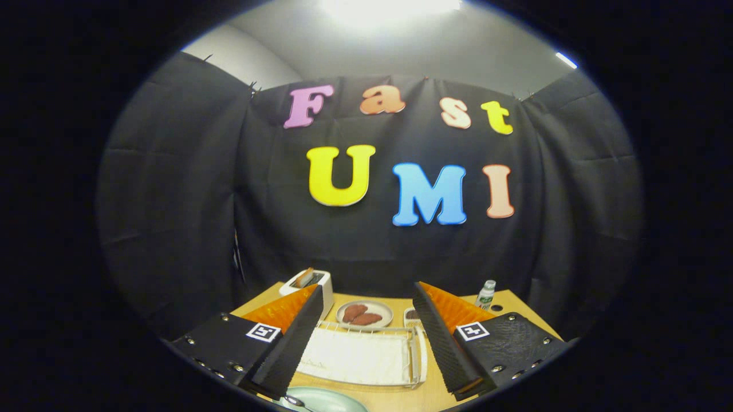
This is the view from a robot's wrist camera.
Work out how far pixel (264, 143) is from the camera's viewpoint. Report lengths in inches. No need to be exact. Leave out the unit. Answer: 33
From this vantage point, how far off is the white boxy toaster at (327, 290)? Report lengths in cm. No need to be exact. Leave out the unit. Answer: 58
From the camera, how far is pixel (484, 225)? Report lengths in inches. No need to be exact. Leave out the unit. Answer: 31
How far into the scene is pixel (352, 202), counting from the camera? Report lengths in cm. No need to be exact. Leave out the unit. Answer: 82
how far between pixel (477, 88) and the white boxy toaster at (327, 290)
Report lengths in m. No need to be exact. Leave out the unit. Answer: 1.55
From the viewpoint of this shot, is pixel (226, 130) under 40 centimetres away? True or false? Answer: false
